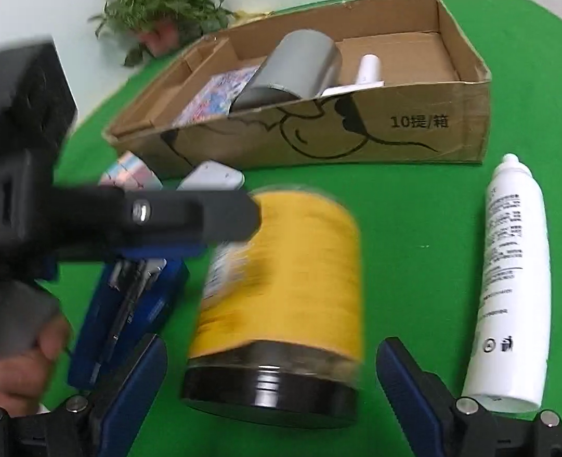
the depth at the cardboard box at (423, 130)?
22.6cm.

How far apart, point to point, are the white bottle at (512, 281) and the cardboard box at (423, 130)?
Roughly 14.4cm in a straight line.

is the camera less than 52cm away from the surface at (355, 127)
yes

